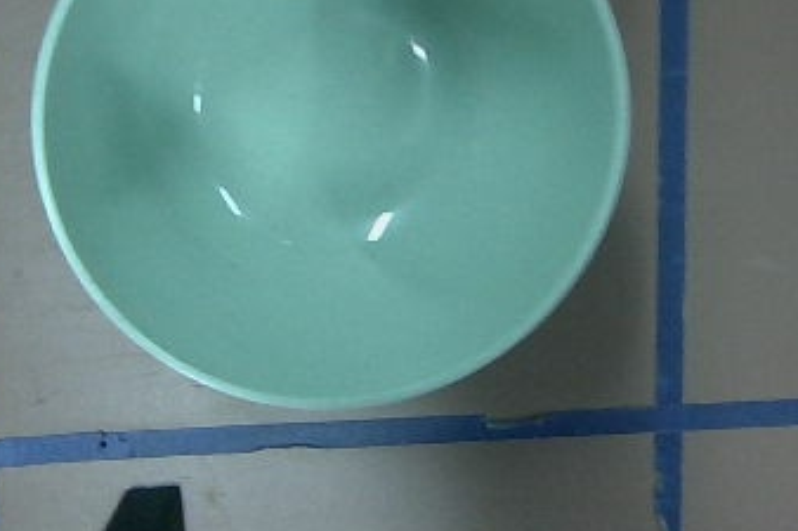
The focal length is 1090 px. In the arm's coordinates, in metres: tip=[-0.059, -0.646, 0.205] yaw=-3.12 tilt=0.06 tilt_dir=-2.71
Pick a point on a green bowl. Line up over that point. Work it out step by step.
Green bowl: pixel (334, 90)
Where the gripper would land: (442, 252)
Gap right in the picture ≈ -0.033 m
Gap up in the picture ≈ 0.049 m
Picture right, in the arm's axes = (cos(yaw), sin(yaw)) = (cos(-3.12), sin(-3.12)) = (-1.000, -0.022)
Picture up, in the arm's axes = (-sin(yaw), cos(yaw)) = (0.022, -1.000)
Move = gap right × picture right + gap up × picture up = -0.033 × (-1.000, -0.022) + 0.049 × (0.022, -1.000) = (0.034, -0.048) m
Target = tip + move = (-0.059, -0.646) + (0.034, -0.048) = (-0.025, -0.694) m
Distance to move = √(0.034² + (-0.048)²) = 0.059 m
Lined up before the move (within 0.02 m)? 0.059 ≥ 0.02, so no
